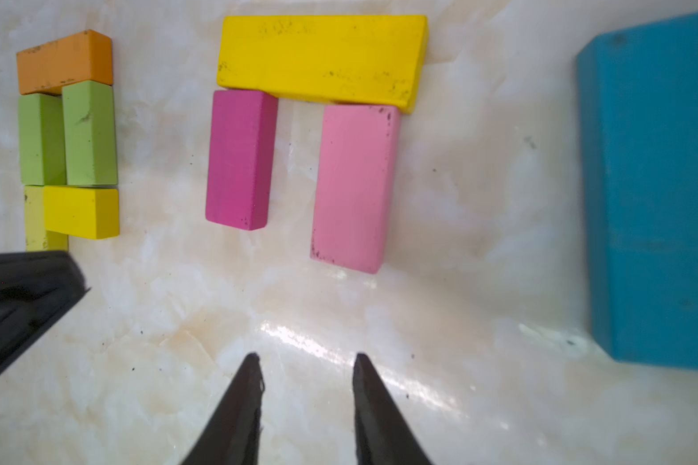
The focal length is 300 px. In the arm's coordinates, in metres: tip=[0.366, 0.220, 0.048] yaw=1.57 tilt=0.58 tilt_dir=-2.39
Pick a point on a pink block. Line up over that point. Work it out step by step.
Pink block: pixel (360, 129)
Spot straight below the gripper: (354, 322)
Offset right in the picture ≈ 0.007 m
Offset up in the picture ≈ 0.078 m
Picture right, in the arm's axes = (cos(yaw), sin(yaw)) = (cos(1.57), sin(1.57)) = (0.001, 1.000)
Picture up, in the arm's axes = (-sin(yaw), cos(yaw)) = (-1.000, 0.001)
Move = offset right × picture right + offset up × picture up = 0.007 × (0.001, 1.000) + 0.078 × (-1.000, 0.001) = (-0.078, 0.007) m
New position = tip + move = (0.366, 0.220) + (-0.078, 0.007) = (0.288, 0.227) m
Length of the move = √((-0.078)² + 0.007²) = 0.078 m
Lined up before the move (within 0.02 m)? 0.078 ≥ 0.02, so no
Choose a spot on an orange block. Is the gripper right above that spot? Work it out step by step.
Orange block: pixel (74, 58)
Spot straight below the gripper: (354, 322)
Offset right in the picture ≈ -0.178 m
Offset up in the picture ≈ 0.133 m
Picture right, in the arm's axes = (cos(yaw), sin(yaw)) = (cos(1.57), sin(1.57)) = (0.001, 1.000)
Picture up, in the arm's axes = (-sin(yaw), cos(yaw)) = (-1.000, 0.001)
Move = offset right × picture right + offset up × picture up = -0.178 × (0.001, 1.000) + 0.133 × (-1.000, 0.001) = (-0.133, -0.178) m
New position = tip + move = (0.366, 0.220) + (-0.133, -0.178) = (0.233, 0.042) m
Length of the move = √((-0.133)² + (-0.178)²) = 0.222 m
Lined up (within 0.02 m)? 0.222 ≥ 0.02, so no
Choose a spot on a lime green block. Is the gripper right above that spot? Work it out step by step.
Lime green block: pixel (88, 97)
Spot straight below the gripper: (354, 322)
Offset right in the picture ≈ -0.164 m
Offset up in the picture ≈ 0.109 m
Picture right, in the arm's axes = (cos(yaw), sin(yaw)) = (cos(1.57), sin(1.57)) = (0.001, 1.000)
Picture up, in the arm's axes = (-sin(yaw), cos(yaw)) = (-1.000, 0.001)
Move = offset right × picture right + offset up × picture up = -0.164 × (0.001, 1.000) + 0.109 × (-1.000, 0.001) = (-0.109, -0.164) m
New position = tip + move = (0.366, 0.220) + (-0.109, -0.164) = (0.257, 0.056) m
Length of the move = √((-0.109)² + (-0.164)²) = 0.197 m
Lined up (within 0.02 m)? 0.197 ≥ 0.02, so no
